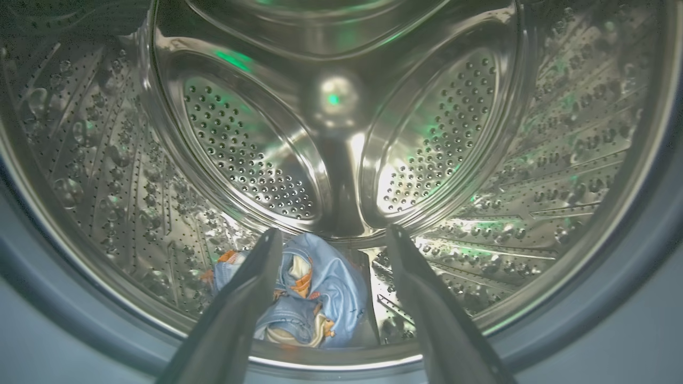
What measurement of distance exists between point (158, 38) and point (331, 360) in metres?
0.40

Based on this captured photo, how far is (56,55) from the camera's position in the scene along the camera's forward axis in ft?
0.70

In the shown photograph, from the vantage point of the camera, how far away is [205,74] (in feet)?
1.12

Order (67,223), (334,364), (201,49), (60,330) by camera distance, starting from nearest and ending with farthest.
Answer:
(60,330) < (67,223) < (334,364) < (201,49)

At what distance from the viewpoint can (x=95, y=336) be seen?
14.2 centimetres

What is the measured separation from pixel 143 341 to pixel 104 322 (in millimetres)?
26

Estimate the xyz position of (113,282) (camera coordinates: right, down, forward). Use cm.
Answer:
(-15.3, 5.1, 16.8)

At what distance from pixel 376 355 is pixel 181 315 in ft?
0.50

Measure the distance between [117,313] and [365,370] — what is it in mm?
172

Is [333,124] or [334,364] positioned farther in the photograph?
[333,124]

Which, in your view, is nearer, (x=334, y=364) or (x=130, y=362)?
(x=130, y=362)

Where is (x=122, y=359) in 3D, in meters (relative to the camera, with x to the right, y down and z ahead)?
(-0.131, 0.091, 0.148)

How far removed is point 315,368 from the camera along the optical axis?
0.641ft

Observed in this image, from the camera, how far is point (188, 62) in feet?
1.09

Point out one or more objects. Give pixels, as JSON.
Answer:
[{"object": "steel drum", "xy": [107, 160]}, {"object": "blue garment", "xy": [314, 288]}]

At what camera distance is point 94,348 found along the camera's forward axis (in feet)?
0.46

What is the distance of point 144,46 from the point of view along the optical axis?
298mm

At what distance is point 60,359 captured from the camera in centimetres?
12.2
